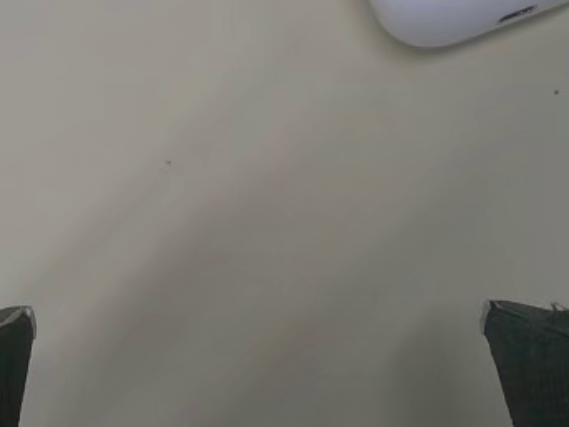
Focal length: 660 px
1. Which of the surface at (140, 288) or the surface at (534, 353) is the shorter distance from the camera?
The surface at (534, 353).
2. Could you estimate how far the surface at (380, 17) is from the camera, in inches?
5.3 in.
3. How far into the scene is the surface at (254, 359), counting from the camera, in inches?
4.8 in.
